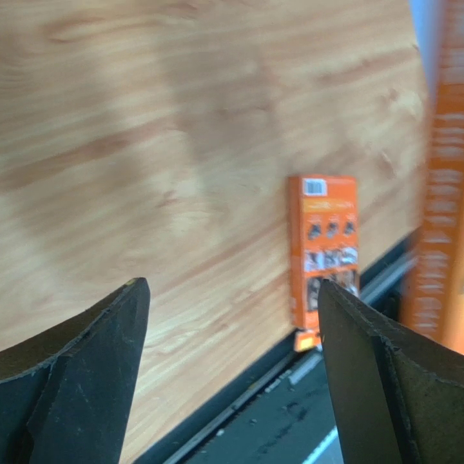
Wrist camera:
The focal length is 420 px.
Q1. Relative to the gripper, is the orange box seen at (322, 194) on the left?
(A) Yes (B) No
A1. B

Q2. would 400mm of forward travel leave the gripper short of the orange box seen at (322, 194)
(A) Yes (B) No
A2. B

